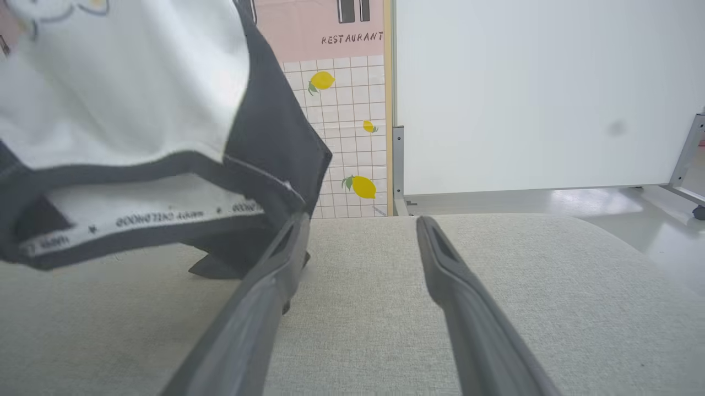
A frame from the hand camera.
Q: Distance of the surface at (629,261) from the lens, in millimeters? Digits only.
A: 322
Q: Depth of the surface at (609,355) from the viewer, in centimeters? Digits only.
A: 21.7
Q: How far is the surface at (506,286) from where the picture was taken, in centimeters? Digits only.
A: 28.9
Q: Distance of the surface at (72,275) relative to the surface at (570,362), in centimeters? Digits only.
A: 58.2
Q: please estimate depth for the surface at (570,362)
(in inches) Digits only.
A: 8.4
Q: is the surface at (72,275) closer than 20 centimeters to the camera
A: No
